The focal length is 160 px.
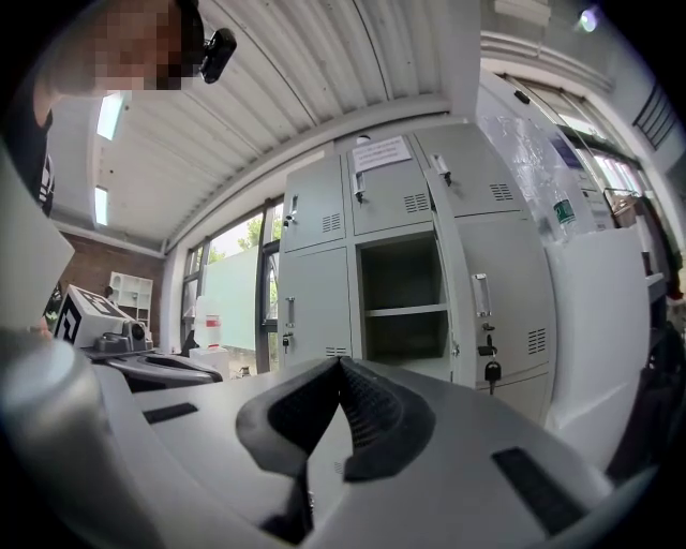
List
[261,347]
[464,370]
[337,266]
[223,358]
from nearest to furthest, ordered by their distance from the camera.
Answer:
[464,370] < [337,266] < [223,358] < [261,347]

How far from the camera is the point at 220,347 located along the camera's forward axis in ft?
3.915

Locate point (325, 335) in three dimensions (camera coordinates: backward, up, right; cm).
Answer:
(-48.3, -18.6, -5.3)

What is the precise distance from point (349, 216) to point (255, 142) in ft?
5.690

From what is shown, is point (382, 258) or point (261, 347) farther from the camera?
point (261, 347)

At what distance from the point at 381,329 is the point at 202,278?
2969 mm

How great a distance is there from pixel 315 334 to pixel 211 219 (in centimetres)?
265.0

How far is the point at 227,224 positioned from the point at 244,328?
167.8 centimetres

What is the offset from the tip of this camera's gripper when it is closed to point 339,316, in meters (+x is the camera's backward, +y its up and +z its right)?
(-0.371, -0.073, -0.003)

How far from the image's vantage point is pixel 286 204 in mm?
670

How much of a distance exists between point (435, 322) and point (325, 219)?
670mm

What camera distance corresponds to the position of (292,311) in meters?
0.548

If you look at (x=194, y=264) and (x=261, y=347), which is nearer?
(x=261, y=347)

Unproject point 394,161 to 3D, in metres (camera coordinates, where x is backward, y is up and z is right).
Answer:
(-0.504, 0.415, 0.191)

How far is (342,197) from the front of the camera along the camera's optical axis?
56.0cm

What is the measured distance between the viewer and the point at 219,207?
1874 mm

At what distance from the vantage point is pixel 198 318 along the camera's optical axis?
1.111 meters

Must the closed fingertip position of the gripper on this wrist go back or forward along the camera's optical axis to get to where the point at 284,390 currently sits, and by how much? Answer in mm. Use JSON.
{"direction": "back", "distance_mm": 48}

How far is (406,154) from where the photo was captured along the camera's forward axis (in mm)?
491

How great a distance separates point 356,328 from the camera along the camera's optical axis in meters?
0.451

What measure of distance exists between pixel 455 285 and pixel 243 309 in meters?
2.085

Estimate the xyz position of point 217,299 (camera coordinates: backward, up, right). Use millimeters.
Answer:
(-1320, -236, -1206)

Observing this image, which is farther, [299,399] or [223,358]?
[223,358]

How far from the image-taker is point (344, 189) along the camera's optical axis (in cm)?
56.4

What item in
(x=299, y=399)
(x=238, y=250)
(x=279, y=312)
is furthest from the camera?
(x=238, y=250)

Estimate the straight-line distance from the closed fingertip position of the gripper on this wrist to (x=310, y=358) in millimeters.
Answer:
448

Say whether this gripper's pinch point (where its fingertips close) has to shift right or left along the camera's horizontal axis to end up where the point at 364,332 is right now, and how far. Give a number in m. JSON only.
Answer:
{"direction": "right", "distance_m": 0.072}
